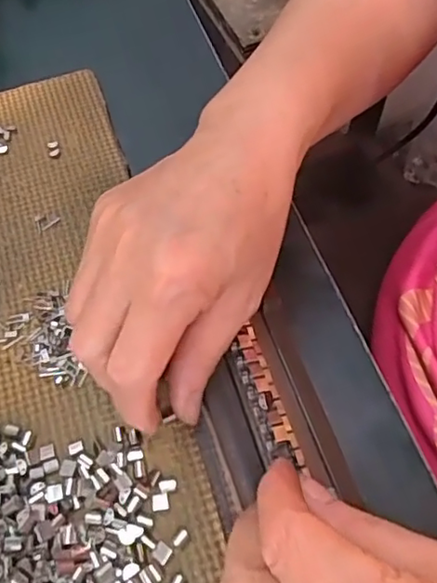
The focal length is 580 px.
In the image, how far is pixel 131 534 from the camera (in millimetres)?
247

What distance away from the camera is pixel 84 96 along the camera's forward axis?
366 millimetres

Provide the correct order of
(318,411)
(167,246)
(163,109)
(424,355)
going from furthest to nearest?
(163,109), (424,355), (318,411), (167,246)

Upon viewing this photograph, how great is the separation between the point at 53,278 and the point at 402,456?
7.33 inches

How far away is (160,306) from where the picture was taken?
22.1 cm

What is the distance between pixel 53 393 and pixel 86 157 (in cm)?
14.5

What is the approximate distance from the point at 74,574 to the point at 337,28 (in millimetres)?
272

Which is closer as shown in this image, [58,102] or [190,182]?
[190,182]

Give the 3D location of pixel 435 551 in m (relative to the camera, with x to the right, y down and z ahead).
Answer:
(0.066, 0.079, 0.202)

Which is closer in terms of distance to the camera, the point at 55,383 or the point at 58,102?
the point at 55,383

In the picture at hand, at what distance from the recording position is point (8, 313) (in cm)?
29.6

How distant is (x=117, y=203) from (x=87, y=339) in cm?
5.8

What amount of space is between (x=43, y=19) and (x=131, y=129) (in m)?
0.128

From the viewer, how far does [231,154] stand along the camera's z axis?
0.244m

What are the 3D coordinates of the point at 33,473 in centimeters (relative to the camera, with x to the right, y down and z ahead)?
(-8.1, 7.7, 26.2)

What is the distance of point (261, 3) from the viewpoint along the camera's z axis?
1.483 ft

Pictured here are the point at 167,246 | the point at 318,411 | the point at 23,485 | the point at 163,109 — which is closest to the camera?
the point at 167,246

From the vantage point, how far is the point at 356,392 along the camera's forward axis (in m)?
0.289

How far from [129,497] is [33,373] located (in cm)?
7.5

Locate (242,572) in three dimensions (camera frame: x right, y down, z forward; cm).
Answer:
(0.7, 8.8, 20.4)

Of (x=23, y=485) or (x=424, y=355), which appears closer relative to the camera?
(x=23, y=485)

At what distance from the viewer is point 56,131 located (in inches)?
13.82

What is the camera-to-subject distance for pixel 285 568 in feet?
0.638
